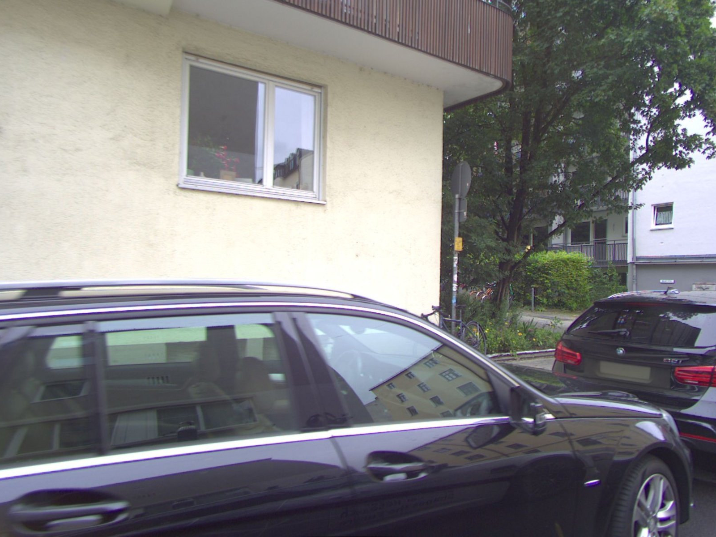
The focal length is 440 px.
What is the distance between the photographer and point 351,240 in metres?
6.15

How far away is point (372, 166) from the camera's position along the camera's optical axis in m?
6.33

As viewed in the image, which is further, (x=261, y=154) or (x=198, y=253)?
(x=261, y=154)

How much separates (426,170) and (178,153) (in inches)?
142

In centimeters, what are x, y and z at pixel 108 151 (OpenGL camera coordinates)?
(-263, 118, -462)

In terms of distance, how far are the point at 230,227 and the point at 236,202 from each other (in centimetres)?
30

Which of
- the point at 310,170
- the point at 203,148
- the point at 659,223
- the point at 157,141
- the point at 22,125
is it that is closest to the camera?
the point at 22,125

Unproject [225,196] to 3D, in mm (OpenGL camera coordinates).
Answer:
(-1594, 829, -5271)

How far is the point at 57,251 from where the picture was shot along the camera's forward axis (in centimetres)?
439

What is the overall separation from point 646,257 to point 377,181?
17670mm

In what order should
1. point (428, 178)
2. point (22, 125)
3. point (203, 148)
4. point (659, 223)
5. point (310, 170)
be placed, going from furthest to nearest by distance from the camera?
point (659, 223) → point (428, 178) → point (310, 170) → point (203, 148) → point (22, 125)

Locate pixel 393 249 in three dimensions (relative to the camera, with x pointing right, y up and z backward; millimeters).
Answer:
(518, 276, -6512)

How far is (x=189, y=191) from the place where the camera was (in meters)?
5.04

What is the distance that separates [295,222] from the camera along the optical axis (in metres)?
5.74

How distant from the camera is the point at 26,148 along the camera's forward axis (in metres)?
4.26

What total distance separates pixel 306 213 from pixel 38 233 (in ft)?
9.58

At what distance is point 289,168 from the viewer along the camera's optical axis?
35.6ft

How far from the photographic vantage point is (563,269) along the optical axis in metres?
18.5

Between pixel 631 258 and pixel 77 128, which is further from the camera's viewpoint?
pixel 631 258

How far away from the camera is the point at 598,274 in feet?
64.9

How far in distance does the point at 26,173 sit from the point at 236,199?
2057 mm

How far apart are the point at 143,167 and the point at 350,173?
2.60m

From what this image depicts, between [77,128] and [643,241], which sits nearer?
[77,128]
